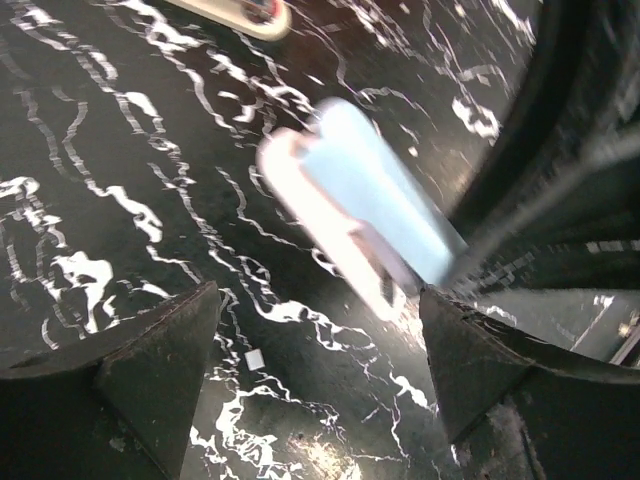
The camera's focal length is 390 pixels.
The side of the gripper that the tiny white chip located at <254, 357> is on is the left.
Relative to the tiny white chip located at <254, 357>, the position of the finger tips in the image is higher.
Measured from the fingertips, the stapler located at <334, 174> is 46 millimeters away.
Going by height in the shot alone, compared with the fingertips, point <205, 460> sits lower.
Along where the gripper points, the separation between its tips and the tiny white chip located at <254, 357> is 33 millimeters.
